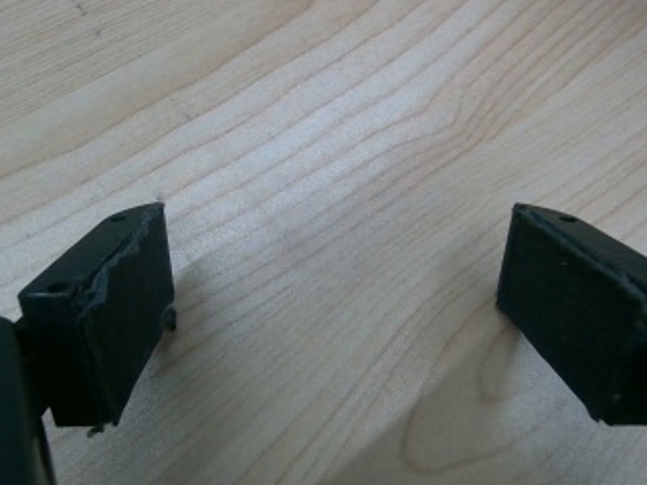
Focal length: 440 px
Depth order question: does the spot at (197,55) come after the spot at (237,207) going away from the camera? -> yes
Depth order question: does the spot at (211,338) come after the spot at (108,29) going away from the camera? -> no
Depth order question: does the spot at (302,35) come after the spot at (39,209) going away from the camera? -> yes
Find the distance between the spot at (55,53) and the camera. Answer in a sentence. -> The depth of the spot at (55,53) is 12.9 cm.
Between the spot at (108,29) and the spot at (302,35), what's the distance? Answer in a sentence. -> The 3D distance between the spot at (108,29) and the spot at (302,35) comes to 6.1 cm.
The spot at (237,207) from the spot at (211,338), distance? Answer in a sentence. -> The Euclidean distance from the spot at (237,207) to the spot at (211,338) measures 3.4 cm.
